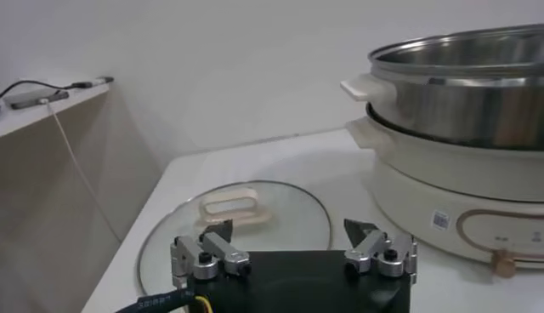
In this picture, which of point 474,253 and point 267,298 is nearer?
point 267,298

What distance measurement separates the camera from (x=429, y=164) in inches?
11.61

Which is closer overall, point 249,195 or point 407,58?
point 249,195

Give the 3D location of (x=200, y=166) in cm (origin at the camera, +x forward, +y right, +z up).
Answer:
(65.0, -17.3, -1.7)

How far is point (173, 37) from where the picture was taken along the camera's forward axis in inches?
24.35

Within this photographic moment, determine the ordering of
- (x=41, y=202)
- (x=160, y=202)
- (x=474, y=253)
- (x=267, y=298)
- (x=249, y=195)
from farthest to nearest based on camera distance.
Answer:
1. (x=41, y=202)
2. (x=160, y=202)
3. (x=249, y=195)
4. (x=474, y=253)
5. (x=267, y=298)

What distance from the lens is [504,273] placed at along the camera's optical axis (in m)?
0.277

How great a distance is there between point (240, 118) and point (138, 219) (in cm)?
33.6

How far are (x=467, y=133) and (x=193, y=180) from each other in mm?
492

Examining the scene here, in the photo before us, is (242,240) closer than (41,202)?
Yes

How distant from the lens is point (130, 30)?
1.991ft

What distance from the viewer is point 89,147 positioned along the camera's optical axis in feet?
2.337

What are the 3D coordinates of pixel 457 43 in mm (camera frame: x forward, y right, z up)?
(439, 291, 183)

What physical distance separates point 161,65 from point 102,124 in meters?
0.219

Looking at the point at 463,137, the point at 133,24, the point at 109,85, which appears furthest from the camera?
the point at 109,85

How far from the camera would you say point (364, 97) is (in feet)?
1.009

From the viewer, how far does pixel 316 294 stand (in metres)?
0.129

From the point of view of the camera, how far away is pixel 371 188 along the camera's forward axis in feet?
1.556

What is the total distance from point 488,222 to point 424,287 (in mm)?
93

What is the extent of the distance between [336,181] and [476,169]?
0.859ft

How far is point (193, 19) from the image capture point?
1.986 feet

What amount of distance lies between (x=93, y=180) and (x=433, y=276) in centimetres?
80.6

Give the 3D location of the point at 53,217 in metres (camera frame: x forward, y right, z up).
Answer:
(0.788, -0.630, -0.166)
